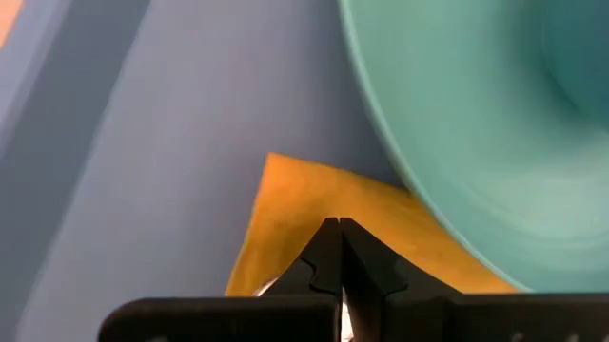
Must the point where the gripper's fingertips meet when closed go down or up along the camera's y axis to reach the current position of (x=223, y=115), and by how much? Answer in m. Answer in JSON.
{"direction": "up", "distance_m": 0.041}

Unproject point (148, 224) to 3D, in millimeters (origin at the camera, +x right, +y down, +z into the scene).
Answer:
(-54, 17, 104)

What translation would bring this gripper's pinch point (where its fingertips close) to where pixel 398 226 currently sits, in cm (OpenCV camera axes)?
(2.5, 0.1, 0.8)

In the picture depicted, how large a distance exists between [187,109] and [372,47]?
6.8 cm

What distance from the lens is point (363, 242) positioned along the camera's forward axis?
84 mm

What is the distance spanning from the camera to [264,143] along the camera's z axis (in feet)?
0.379

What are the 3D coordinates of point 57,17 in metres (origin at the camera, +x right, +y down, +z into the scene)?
(-0.070, -0.044, 0.086)

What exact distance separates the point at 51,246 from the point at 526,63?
19.2 centimetres

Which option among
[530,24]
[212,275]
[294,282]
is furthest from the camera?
[530,24]

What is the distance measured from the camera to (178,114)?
109 millimetres

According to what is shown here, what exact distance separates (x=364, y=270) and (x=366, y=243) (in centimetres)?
1.3

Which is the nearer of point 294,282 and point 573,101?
point 294,282

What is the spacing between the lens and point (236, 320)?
3.6 centimetres

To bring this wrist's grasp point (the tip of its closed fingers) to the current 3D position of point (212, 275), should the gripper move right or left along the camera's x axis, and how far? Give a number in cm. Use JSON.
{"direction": "left", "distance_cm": 4.3}

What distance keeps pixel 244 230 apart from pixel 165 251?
1.08 inches

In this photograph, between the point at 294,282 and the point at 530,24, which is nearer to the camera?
the point at 294,282

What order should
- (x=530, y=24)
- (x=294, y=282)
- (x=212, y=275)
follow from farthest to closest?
(x=530, y=24), (x=212, y=275), (x=294, y=282)

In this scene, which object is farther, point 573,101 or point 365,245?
point 573,101

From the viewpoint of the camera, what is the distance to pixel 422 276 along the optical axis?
0.065 metres

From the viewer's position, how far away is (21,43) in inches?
3.20

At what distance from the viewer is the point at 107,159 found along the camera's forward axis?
10.3cm

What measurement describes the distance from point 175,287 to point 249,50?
9.0cm

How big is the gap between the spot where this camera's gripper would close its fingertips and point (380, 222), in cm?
1.8

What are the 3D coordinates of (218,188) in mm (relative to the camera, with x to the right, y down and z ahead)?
(-32, 5, 110)

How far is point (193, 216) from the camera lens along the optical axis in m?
0.108

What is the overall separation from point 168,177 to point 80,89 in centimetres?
3.8

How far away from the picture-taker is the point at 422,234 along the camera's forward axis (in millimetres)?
120
